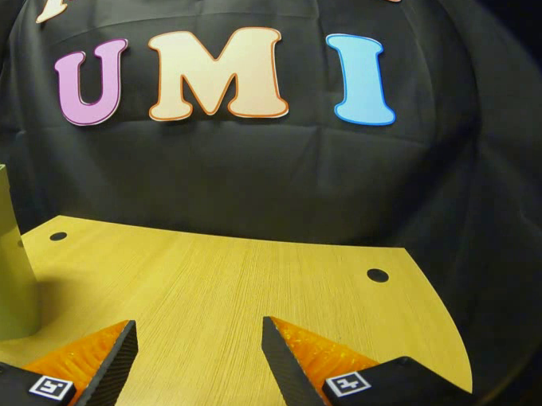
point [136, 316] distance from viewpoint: 0.334 meters
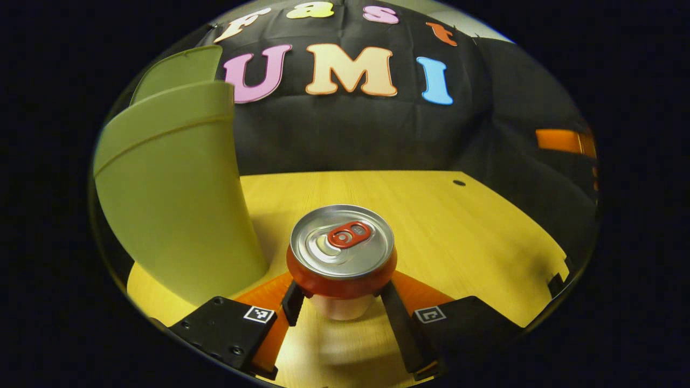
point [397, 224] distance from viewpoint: 0.345 meters
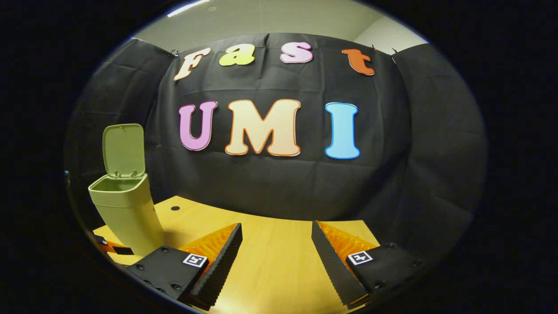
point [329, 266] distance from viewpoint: 0.073 meters
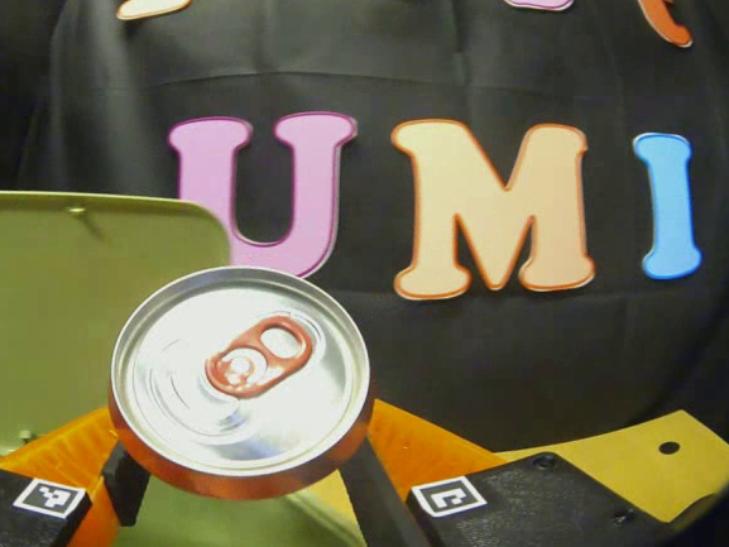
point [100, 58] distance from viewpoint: 0.519 meters
